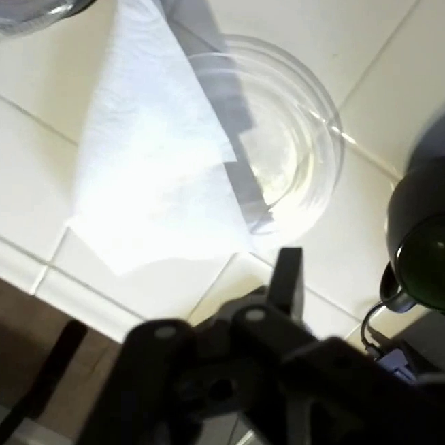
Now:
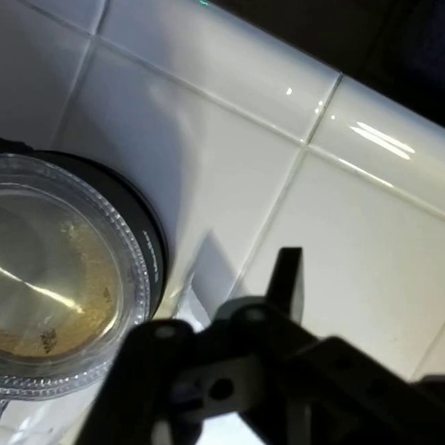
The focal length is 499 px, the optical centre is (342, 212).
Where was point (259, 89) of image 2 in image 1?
out of view
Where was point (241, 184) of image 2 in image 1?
out of view
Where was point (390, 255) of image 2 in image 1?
out of view
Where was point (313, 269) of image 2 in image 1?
out of view
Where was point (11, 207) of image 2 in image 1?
out of view
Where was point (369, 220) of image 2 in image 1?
out of view
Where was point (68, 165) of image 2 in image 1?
out of view
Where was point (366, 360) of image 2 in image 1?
on the gripper
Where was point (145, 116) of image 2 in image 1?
out of view
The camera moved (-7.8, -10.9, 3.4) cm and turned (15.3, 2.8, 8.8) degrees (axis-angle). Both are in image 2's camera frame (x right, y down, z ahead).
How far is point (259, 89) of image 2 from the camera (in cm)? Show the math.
Same point in image 1: out of view, so can't triangulate
Depth ~ 33.3 cm
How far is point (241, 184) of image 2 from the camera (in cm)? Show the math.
Same point in image 1: out of view, so can't triangulate
Depth ~ 35.0 cm
